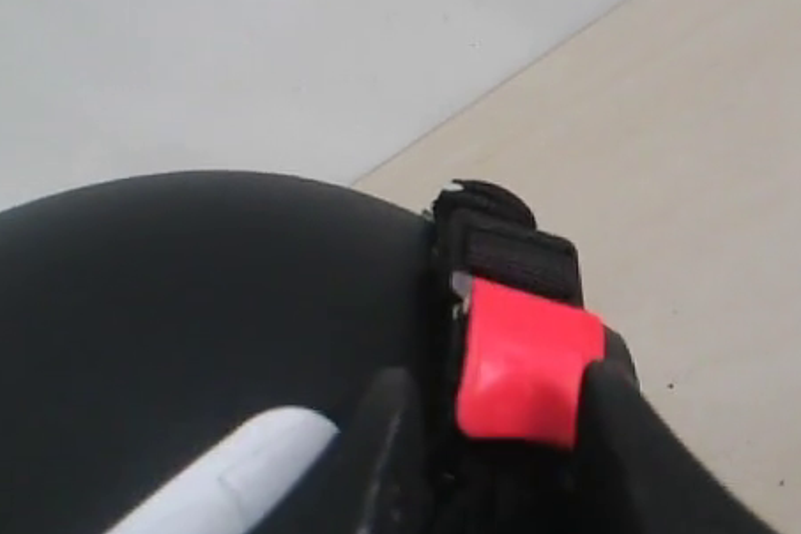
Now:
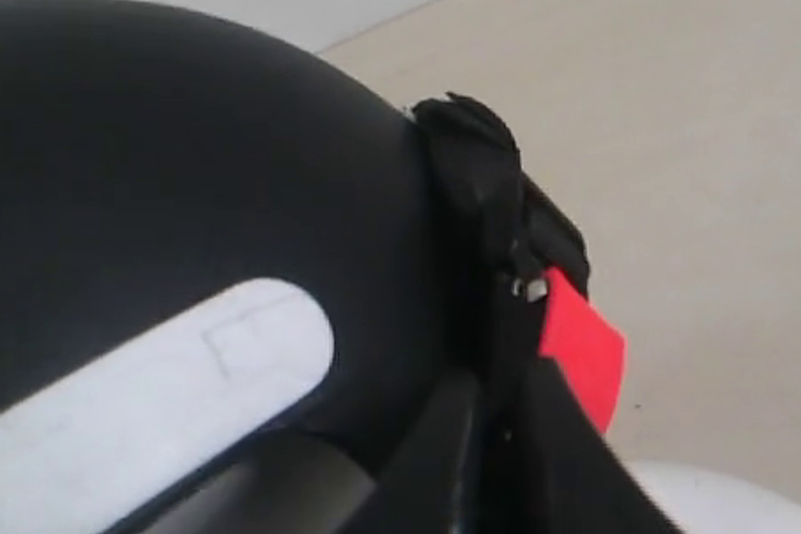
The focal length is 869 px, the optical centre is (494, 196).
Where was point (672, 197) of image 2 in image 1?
[767, 265]
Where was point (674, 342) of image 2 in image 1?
[797, 420]
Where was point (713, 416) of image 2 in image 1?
out of view
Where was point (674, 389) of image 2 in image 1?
out of view
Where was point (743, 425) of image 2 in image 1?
out of view
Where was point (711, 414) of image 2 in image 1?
out of view
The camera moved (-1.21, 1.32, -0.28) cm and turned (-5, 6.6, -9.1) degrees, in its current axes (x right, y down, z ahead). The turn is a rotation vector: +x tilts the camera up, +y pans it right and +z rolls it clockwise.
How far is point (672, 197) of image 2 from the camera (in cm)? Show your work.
Match in image 1: (767, 265)
Lens distortion: small
Without the rotation = (767, 265) rotated by (5, -6.6, 9.1) degrees = (652, 221)
Disparity in y = 221 - 197 = 24 px
Pixels from centre = 221 - 196 = 25 px
Depth = (focal length * move down - pixels from centre * move ahead) / disparity = (869 * 1.32 - 25 * (-0.28)) / 24 = (1147.08 - (-7)) / 24 = 1154.08 / 24 = 48.1 cm
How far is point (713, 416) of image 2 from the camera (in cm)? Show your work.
Match in image 1: out of view, so can't triangulate
Estimated depth ≈ 41.3 cm
